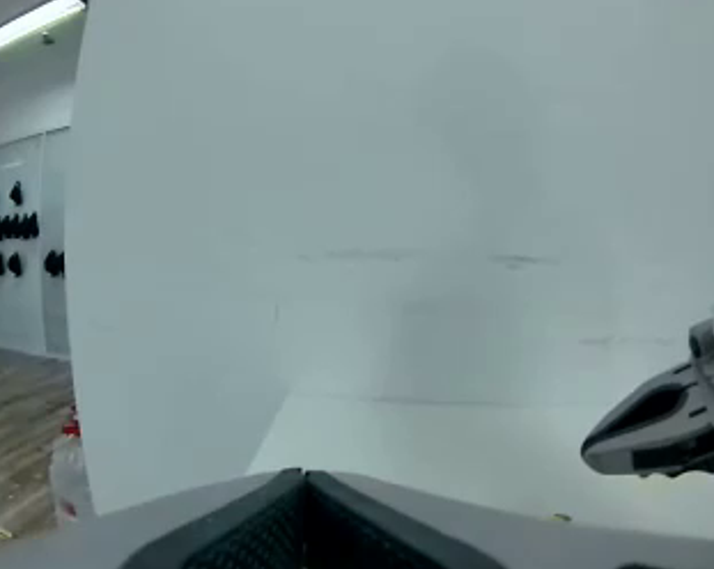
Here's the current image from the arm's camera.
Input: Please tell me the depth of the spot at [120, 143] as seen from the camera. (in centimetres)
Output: 64.0 centimetres
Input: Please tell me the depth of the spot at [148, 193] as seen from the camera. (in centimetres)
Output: 64.8 centimetres
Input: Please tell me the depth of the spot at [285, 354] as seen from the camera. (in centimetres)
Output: 66.8 centimetres
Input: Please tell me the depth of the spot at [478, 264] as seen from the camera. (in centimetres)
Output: 65.1 centimetres
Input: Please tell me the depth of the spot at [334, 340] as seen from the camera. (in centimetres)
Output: 66.5 centimetres
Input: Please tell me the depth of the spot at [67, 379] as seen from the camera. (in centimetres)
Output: 231.5 centimetres
